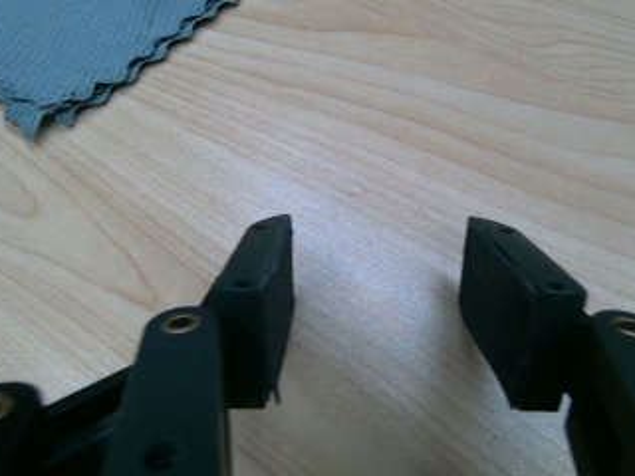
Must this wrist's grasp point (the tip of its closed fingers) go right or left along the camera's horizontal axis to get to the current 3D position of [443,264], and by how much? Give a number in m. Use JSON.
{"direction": "right", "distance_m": 0.018}

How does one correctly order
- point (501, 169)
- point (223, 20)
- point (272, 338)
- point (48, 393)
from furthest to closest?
point (223, 20) > point (501, 169) > point (48, 393) > point (272, 338)

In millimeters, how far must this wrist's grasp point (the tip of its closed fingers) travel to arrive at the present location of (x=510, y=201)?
45

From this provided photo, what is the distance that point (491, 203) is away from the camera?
0.122m

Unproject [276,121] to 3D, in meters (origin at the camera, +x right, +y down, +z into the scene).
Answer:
(-0.013, -0.038, 0.141)

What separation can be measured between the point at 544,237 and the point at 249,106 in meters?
0.101

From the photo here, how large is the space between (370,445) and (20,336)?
3.46 inches

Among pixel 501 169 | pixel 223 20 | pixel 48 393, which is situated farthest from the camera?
pixel 223 20

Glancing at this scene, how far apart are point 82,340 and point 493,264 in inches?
3.79

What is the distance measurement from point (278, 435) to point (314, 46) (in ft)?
0.432

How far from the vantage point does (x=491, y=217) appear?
0.119 metres

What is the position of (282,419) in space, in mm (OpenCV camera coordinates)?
(-7, 40, 96)

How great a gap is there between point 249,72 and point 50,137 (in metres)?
0.068

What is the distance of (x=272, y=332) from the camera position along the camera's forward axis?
0.247 ft

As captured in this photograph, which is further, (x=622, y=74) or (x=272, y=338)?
(x=622, y=74)

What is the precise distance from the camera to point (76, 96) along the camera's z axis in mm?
143

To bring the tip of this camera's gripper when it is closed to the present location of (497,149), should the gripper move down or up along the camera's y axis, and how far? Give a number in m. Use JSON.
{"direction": "up", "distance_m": 0.034}

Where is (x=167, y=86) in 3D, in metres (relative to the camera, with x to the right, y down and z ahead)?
(-0.051, -0.053, 0.152)

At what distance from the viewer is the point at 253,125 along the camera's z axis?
0.462 ft

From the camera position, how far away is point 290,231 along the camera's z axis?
93mm

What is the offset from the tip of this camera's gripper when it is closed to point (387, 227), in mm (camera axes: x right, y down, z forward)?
(4, -10, 8)

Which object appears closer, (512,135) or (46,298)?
(46,298)

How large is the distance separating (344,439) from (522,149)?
0.100 m

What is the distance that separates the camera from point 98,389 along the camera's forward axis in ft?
0.212

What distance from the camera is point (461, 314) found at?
105 mm

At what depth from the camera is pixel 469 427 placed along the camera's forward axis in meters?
0.093

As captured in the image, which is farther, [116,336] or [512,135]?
[512,135]
